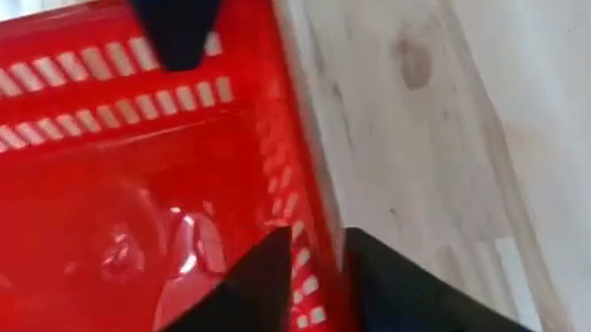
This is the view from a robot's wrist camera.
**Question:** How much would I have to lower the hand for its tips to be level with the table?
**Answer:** About 15.4 centimeters.

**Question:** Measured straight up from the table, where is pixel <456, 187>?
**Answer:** About 0.0 centimeters.

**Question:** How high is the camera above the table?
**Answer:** About 26.3 centimeters.

